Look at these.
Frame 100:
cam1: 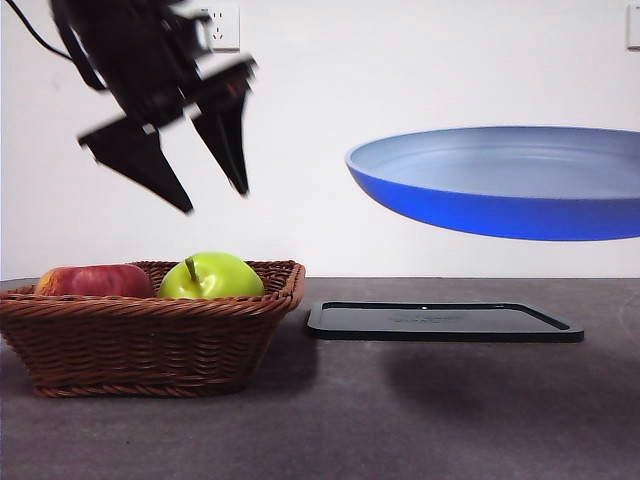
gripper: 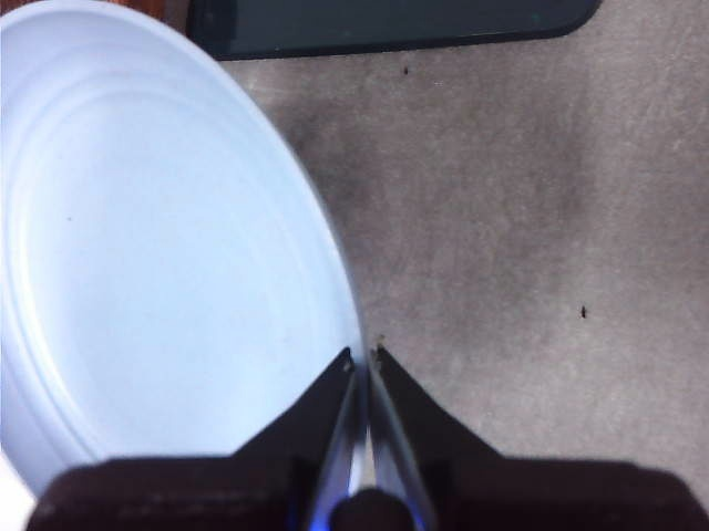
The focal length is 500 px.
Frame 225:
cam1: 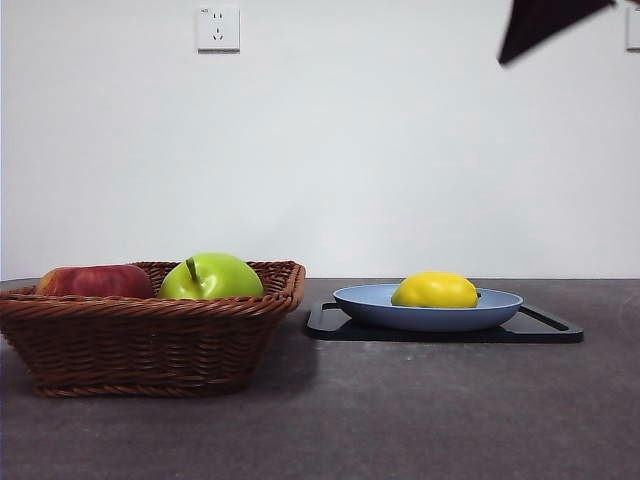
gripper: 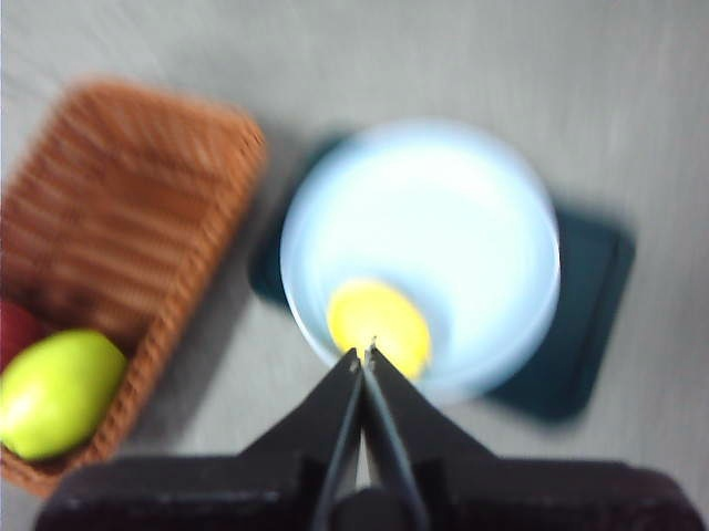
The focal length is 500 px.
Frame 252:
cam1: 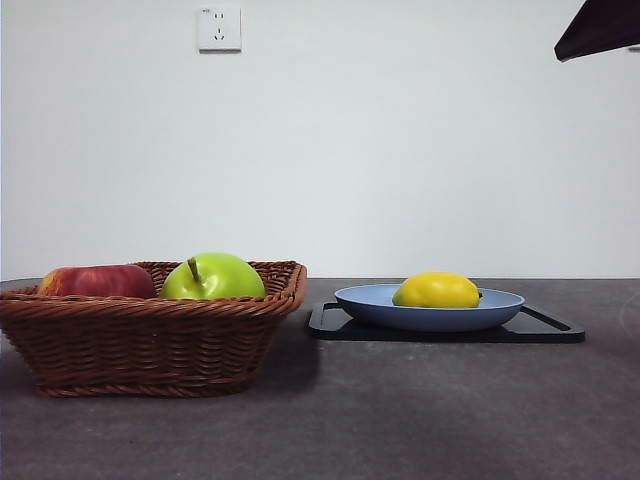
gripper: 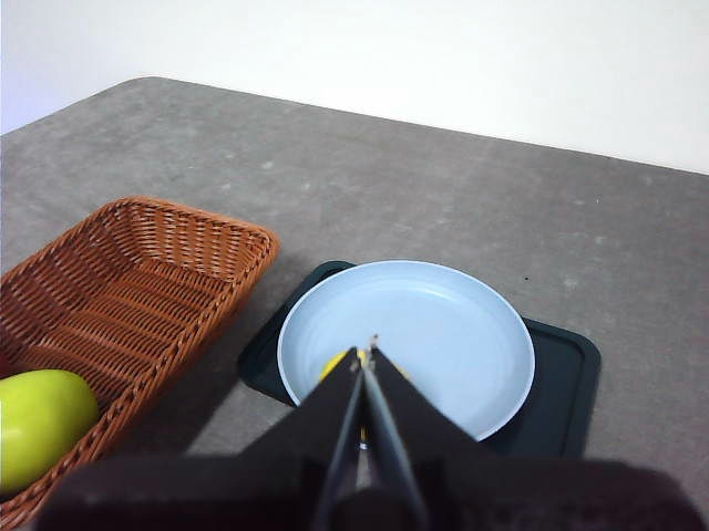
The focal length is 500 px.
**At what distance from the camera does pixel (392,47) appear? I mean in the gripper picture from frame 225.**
Approximately 484 mm.

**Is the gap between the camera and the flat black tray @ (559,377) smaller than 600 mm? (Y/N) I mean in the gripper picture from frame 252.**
Y.

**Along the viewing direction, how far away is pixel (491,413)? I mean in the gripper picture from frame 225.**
Approximately 350 mm.

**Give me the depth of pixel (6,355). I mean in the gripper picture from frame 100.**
Approximately 205 mm.

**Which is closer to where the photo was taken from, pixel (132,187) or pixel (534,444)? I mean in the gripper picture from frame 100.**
Pixel (132,187).

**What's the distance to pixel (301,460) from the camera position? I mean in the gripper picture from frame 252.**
Approximately 60 mm.

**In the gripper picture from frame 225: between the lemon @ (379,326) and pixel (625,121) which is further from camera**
Pixel (625,121).

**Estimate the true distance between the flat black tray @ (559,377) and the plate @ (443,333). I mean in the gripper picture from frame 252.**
Approximately 97 mm.

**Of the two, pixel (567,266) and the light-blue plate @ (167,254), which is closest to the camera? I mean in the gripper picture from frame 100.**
The light-blue plate @ (167,254).

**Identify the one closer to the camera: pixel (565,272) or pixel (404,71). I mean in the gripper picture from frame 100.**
Pixel (565,272).

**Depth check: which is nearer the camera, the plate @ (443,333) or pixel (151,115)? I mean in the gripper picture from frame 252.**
The plate @ (443,333).

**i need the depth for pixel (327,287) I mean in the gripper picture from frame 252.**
Approximately 448 mm.

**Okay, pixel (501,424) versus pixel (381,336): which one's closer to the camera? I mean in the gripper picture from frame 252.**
Pixel (501,424).

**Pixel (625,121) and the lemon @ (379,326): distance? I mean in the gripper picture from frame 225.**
Approximately 281 mm.

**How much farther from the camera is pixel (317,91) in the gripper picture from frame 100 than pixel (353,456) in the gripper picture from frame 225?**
213 mm.

